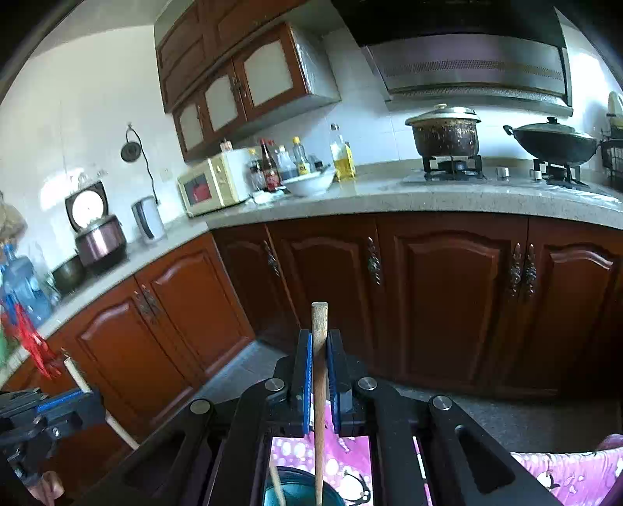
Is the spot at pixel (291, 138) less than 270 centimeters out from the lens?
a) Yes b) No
a)
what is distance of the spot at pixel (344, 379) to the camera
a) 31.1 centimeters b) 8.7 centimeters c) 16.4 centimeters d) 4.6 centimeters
b)
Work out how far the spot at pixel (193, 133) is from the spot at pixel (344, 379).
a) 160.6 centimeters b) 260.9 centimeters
a)
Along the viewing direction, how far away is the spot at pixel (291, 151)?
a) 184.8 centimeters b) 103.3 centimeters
b)
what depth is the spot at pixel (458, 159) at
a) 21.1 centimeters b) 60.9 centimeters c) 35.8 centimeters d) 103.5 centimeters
b)
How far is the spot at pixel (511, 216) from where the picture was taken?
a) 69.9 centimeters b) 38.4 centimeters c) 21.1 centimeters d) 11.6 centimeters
b)
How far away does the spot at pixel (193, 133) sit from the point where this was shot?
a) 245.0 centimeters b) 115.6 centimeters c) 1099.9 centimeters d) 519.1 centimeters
b)
